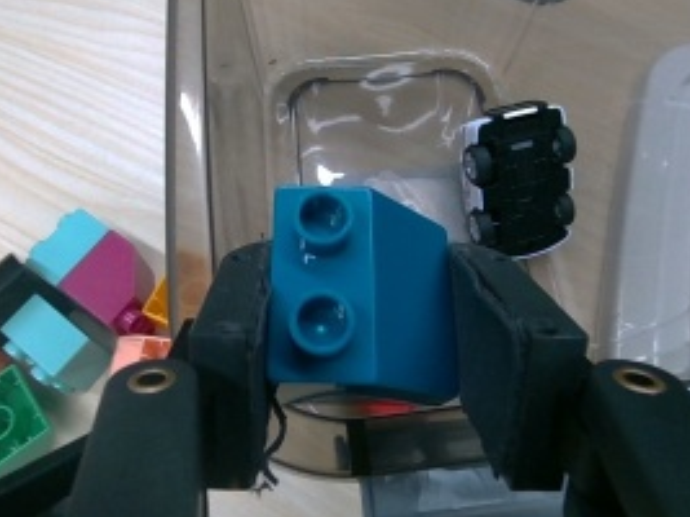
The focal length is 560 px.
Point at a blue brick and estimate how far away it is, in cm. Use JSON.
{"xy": [363, 332], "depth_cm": 8.0}
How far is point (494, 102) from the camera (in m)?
0.294
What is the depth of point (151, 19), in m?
0.327
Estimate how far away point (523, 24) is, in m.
0.320
